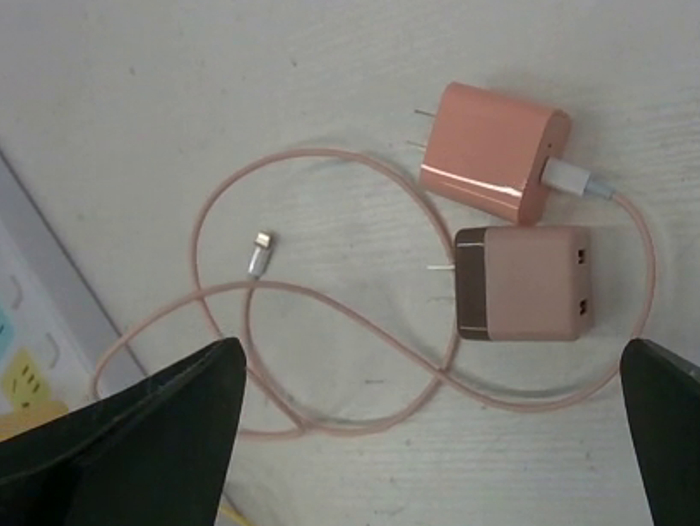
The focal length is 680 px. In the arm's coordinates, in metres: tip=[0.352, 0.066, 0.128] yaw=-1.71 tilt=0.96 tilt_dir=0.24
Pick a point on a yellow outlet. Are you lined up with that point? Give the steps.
Yellow outlet: pixel (23, 382)
Going straight down, the gripper lands at: (558, 324)
Offset right in the picture ≈ -0.297 m
Offset up in the picture ≈ -0.043 m
Picture right, in the arm's axes = (cos(yaw), sin(yaw)) = (cos(-1.71), sin(-1.71)) = (-0.139, -0.990)
Picture up, in the arm's axes = (-sin(yaw), cos(yaw)) = (0.990, -0.139)
Move = offset right × picture right + offset up × picture up = -0.297 × (-0.139, -0.990) + (-0.043) × (0.990, -0.139) = (-0.001, 0.300) m
Goal = tip + move = (0.352, 0.066) + (-0.001, 0.300) = (0.351, 0.366) m
Length of the move = √((-0.001)² + 0.300²) = 0.300 m
Lined up (within 0.02 m)? 0.300 ≥ 0.02, so no
